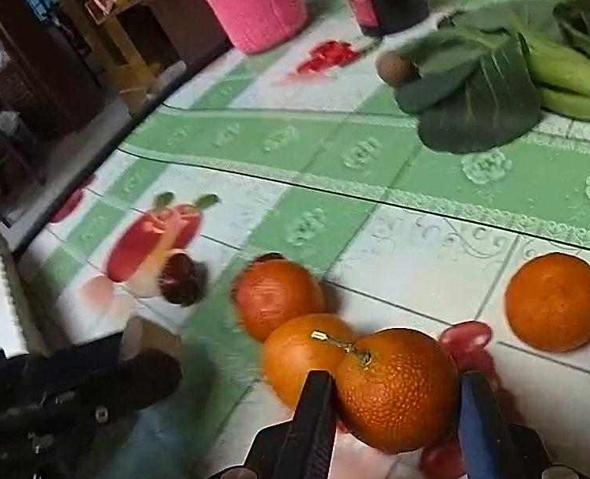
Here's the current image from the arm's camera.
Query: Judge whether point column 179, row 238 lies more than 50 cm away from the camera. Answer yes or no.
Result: no
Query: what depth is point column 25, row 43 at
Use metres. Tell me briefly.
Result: Seen from the camera, point column 25, row 43 lies at a depth of 3.069 m.
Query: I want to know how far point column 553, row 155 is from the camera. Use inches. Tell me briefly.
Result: Point column 553, row 155 appears at a camera distance of 7.5 in.
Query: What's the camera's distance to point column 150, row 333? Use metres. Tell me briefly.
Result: The distance from the camera to point column 150, row 333 is 0.185 m.
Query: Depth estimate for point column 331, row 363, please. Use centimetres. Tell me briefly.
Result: The distance between the lens and point column 331, row 363 is 14.3 cm.
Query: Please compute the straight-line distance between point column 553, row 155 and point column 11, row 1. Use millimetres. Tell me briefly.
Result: Point column 553, row 155 and point column 11, row 1 are 3923 mm apart.
